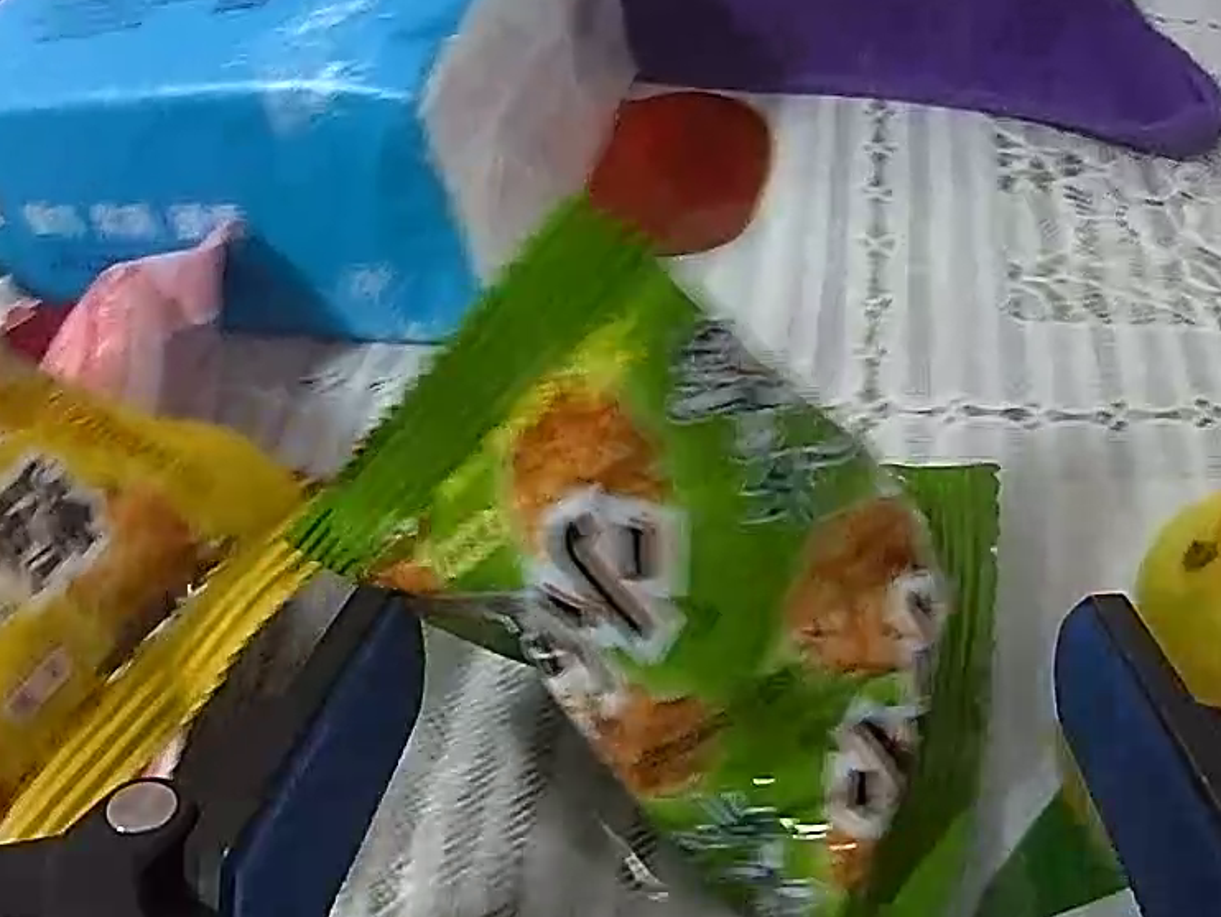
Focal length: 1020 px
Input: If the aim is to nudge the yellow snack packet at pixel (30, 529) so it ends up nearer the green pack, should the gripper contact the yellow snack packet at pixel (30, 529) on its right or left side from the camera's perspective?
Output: left
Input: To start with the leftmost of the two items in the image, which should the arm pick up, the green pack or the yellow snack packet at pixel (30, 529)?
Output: the yellow snack packet
